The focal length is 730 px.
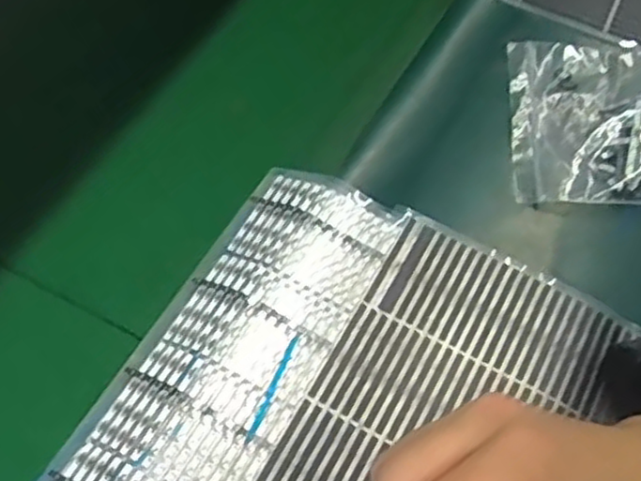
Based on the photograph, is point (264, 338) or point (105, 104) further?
point (105, 104)

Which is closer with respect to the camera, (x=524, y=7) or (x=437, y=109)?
(x=437, y=109)

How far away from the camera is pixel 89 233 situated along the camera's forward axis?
52.8 centimetres

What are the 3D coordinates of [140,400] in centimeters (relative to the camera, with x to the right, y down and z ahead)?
(-9.1, 8.1, 36.2)

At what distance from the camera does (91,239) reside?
528 millimetres

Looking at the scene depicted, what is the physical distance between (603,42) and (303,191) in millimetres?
239

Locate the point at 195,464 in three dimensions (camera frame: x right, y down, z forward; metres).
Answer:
(-0.061, 0.109, 0.346)

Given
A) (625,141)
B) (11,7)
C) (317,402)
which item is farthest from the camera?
(11,7)

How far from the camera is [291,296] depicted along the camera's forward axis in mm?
396

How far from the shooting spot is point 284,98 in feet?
1.60

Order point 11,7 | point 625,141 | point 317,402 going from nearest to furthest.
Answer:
point 317,402
point 625,141
point 11,7

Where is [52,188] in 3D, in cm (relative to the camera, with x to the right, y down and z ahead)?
(-19.3, -3.6, 53.3)

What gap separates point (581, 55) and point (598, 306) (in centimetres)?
18.8

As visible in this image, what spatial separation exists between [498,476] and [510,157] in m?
0.25

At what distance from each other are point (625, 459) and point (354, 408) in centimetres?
13.5

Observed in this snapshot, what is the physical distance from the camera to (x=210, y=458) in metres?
0.35

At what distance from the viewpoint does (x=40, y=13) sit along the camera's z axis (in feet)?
1.66

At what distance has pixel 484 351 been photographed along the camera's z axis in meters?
0.38

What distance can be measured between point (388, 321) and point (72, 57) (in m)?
0.29

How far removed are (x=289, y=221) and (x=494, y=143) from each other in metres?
0.14

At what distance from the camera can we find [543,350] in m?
0.39

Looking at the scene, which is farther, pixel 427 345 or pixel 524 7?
pixel 524 7

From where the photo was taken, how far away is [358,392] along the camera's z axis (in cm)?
37.3
